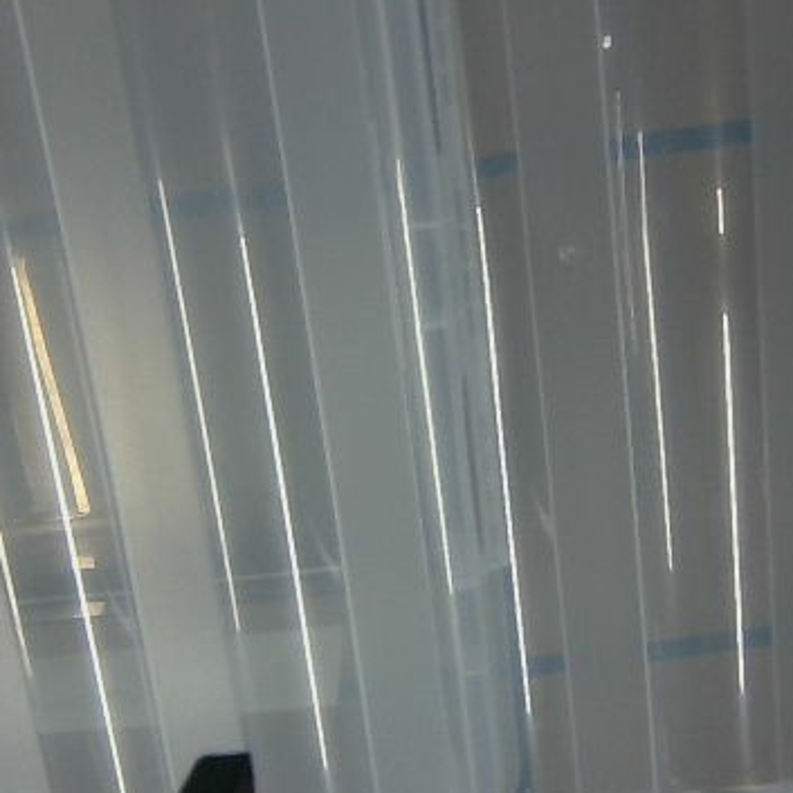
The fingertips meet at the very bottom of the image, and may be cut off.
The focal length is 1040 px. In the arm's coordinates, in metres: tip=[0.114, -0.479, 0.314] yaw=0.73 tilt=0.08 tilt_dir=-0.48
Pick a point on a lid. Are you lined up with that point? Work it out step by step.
Lid: pixel (538, 349)
Going straight down, the gripper lands at: (518, 504)
Gap right in the picture ≈ 0.005 m
Gap up in the picture ≈ 0.045 m
Picture right, in the arm's axes = (cos(yaw), sin(yaw)) = (cos(0.73), sin(0.73)) = (0.745, 0.667)
Picture up, in the arm's axes = (-sin(yaw), cos(yaw)) = (-0.667, 0.745)
Move = gap right × picture right + gap up × picture up = 0.005 × (0.745, 0.667) + 0.045 × (-0.667, 0.745) = (-0.026, 0.037) m
New position = tip + move = (0.114, -0.479) + (-0.026, 0.037) = (0.088, -0.442) m
Length of the move = √((-0.026)² + 0.037²) = 0.045 m
Lined up (within 0.02 m)? 0.045 ≥ 0.02, so no
